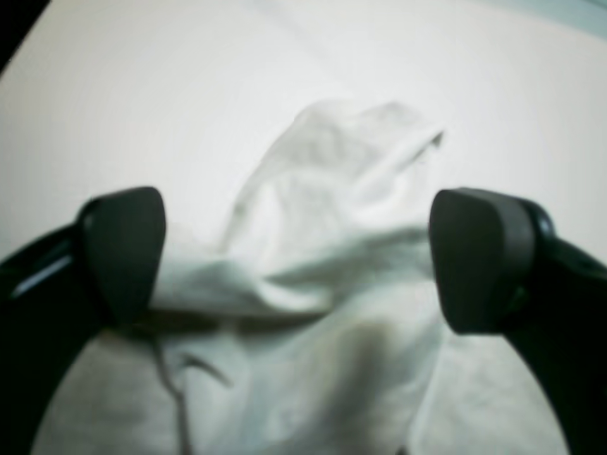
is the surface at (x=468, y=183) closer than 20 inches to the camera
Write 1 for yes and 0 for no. 1
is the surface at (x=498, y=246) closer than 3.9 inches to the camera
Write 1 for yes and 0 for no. 1
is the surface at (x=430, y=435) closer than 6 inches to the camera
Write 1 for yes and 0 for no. 0
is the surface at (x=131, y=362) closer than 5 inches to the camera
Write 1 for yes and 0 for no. 0
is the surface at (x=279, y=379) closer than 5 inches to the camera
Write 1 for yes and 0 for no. 0
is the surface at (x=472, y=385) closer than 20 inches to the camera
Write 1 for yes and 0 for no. 1
